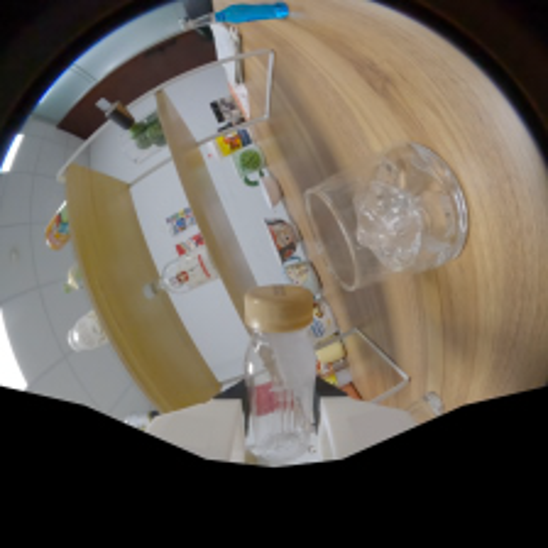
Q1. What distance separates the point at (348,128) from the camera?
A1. 15 cm

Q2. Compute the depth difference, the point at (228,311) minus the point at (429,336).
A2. 196 cm

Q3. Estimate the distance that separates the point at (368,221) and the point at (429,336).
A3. 15 cm

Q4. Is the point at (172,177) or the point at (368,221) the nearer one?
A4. The point at (368,221)

